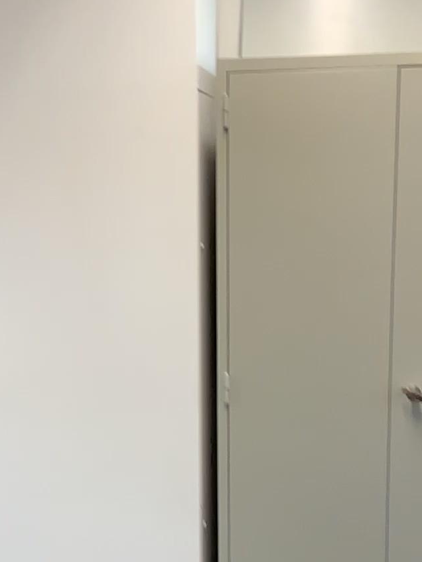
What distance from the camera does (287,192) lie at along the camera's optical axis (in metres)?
3.01

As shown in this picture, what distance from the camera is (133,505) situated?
126 inches

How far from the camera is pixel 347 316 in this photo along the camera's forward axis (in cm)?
302

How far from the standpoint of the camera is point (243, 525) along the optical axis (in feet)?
10.3

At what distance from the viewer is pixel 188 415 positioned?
3.16 m

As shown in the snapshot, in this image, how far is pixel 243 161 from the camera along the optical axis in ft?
9.89

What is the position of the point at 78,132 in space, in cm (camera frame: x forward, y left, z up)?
(310, 38, 43)

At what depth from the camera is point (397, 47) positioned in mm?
3324

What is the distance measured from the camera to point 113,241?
10.2 ft

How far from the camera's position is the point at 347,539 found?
3102mm
